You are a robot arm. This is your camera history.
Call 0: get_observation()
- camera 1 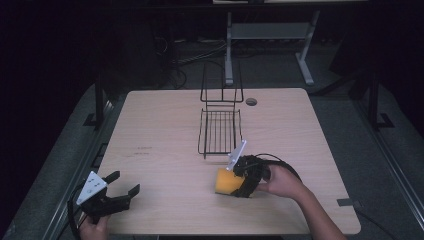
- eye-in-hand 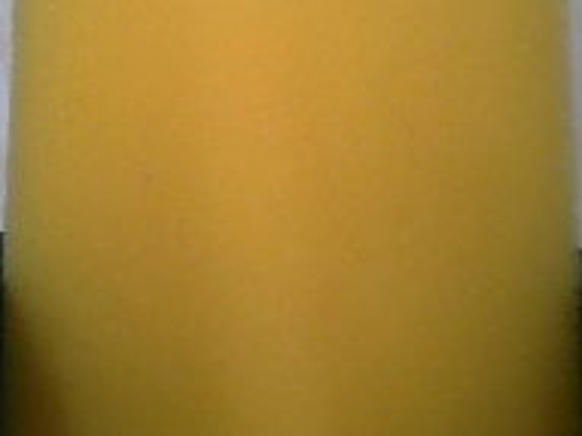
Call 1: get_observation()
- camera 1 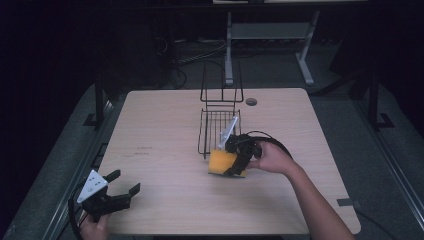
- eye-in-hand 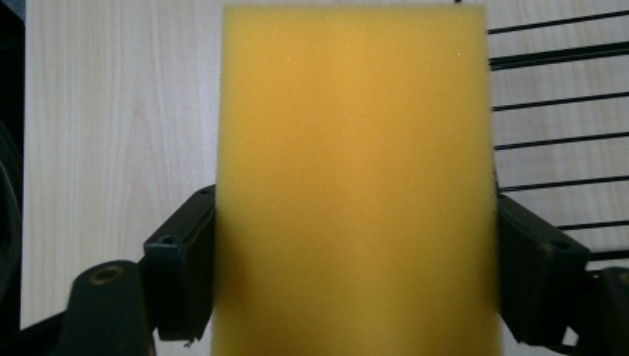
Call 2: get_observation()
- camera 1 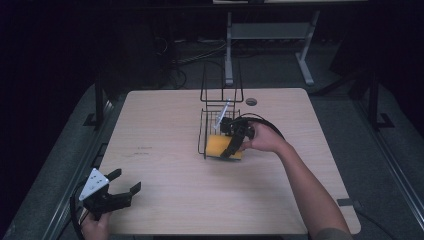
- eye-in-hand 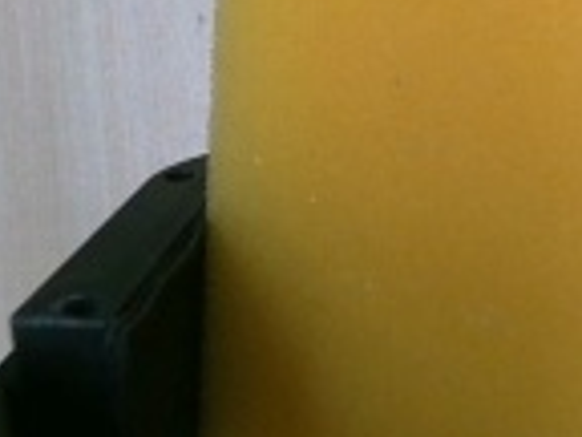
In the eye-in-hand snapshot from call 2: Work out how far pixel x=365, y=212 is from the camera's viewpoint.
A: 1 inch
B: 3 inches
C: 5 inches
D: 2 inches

B

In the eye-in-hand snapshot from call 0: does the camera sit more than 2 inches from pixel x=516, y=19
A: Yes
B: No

A

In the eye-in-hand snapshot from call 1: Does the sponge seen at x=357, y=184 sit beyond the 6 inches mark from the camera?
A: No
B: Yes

A

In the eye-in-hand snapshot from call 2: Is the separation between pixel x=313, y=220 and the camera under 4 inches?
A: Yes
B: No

A

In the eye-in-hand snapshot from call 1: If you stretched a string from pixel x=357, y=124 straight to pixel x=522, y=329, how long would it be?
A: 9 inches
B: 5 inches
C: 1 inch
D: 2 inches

D

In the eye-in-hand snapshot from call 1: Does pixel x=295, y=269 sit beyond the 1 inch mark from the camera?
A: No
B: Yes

B

